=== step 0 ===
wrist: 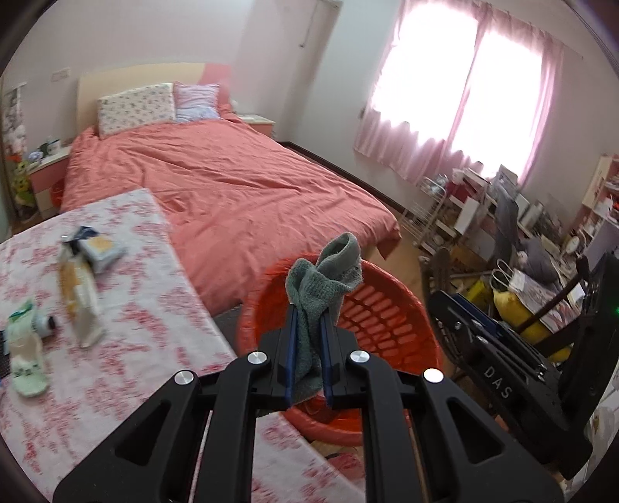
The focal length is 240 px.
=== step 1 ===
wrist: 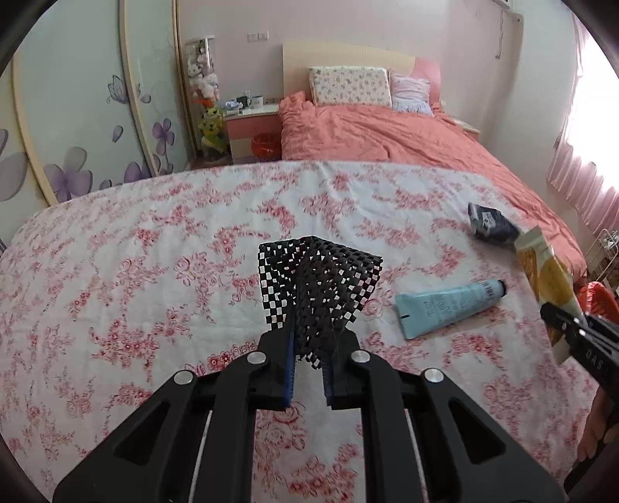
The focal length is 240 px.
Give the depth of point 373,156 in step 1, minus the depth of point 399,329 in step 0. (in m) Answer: 0.58 m.
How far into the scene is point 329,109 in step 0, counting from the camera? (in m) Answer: About 2.49 m.
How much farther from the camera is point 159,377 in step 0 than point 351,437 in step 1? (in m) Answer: 0.05 m.
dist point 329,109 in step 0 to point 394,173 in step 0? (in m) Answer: About 1.12 m.
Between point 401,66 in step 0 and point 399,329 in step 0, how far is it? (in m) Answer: About 2.55 m.
